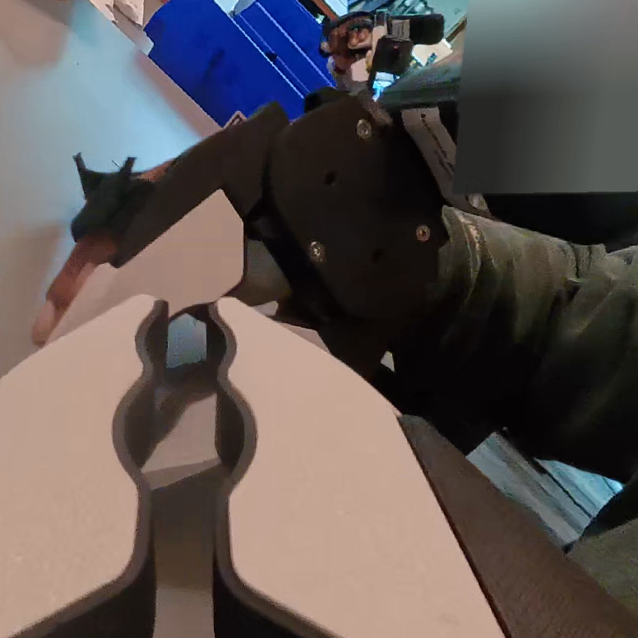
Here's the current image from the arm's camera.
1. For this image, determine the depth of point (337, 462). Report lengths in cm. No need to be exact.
9
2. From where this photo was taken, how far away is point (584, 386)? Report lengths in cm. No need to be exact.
40
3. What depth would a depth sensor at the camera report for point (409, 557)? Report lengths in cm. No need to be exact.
8
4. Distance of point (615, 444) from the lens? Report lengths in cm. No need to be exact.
40
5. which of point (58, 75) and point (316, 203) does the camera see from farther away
point (58, 75)
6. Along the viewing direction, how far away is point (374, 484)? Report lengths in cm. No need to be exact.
9
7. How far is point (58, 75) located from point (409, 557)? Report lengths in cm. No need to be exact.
43
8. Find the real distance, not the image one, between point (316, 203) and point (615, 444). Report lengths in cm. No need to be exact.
27
